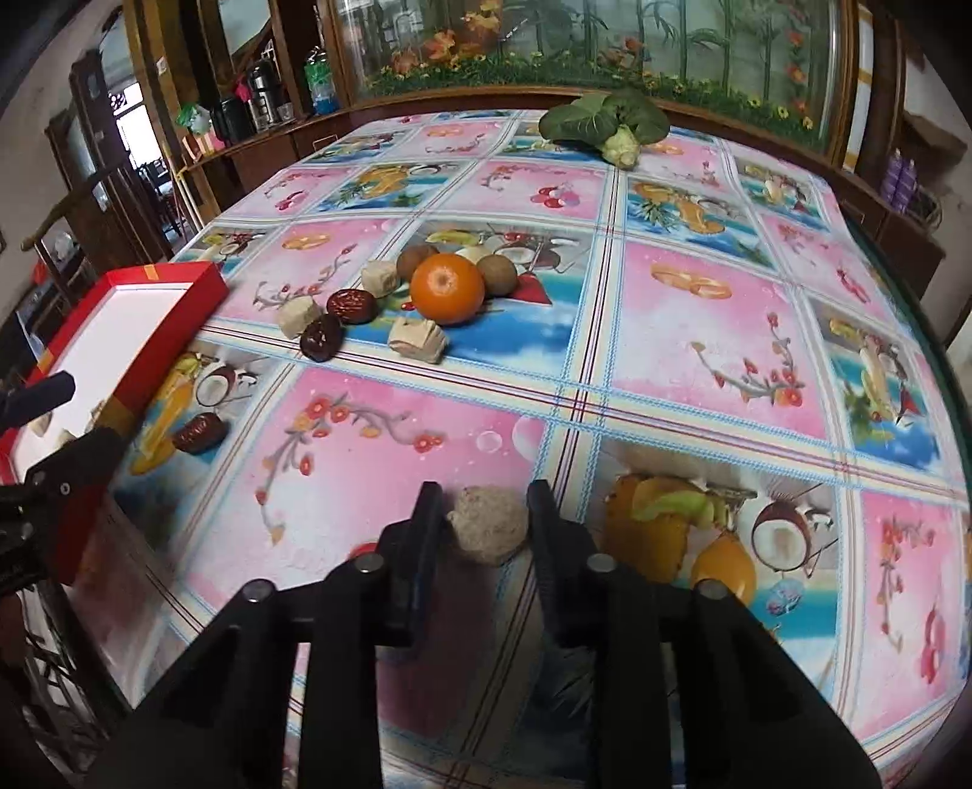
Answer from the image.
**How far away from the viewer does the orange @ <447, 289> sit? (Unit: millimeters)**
162 millimeters

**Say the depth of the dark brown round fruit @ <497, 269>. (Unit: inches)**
7.0 inches

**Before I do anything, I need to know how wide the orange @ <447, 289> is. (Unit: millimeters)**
34 millimeters

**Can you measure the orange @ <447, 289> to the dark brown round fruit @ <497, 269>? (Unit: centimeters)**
3.2 centimeters

